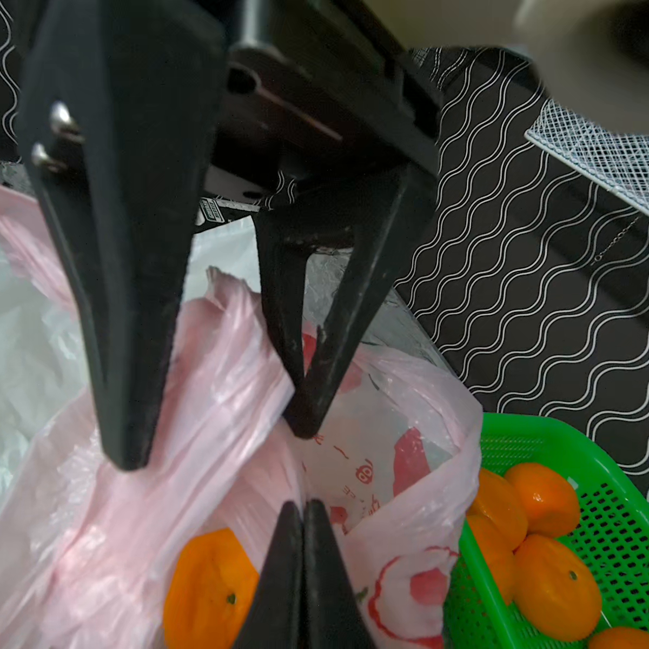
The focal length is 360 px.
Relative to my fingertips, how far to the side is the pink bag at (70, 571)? 67 millimetres left.
